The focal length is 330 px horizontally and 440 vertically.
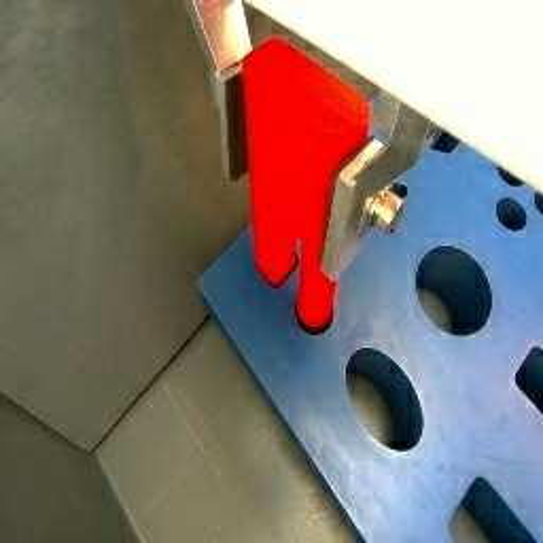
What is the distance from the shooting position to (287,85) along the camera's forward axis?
0.399 feet

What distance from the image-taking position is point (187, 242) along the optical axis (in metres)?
0.227

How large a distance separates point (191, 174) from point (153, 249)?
0.147 ft

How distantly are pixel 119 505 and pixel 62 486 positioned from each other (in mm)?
38

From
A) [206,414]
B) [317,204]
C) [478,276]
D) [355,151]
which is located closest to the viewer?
[355,151]

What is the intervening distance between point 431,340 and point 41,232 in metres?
0.224

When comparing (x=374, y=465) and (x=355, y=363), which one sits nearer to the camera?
(x=374, y=465)

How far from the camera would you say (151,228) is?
214 millimetres

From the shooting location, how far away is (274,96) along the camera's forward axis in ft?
0.408

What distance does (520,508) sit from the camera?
0.515 feet

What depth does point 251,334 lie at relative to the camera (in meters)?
0.191

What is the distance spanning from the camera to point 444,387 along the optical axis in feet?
0.579

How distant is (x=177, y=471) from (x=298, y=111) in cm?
18.3

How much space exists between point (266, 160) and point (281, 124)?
1.8 centimetres

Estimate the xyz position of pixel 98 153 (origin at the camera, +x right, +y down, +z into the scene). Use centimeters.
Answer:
(-9.8, -5.3, 19.3)

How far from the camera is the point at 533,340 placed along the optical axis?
18.2 cm

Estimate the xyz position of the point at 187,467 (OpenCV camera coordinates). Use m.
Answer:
(-0.050, 0.095, 0.215)

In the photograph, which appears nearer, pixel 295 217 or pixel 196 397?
pixel 295 217

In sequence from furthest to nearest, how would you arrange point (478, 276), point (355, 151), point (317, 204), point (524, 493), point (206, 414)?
point (206, 414) > point (478, 276) > point (524, 493) > point (317, 204) > point (355, 151)

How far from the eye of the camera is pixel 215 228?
236mm

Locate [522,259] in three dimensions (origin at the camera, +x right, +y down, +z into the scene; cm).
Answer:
(15.5, -0.6, 19.8)

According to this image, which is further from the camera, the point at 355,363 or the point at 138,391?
the point at 138,391

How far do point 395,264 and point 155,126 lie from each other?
0.161 metres
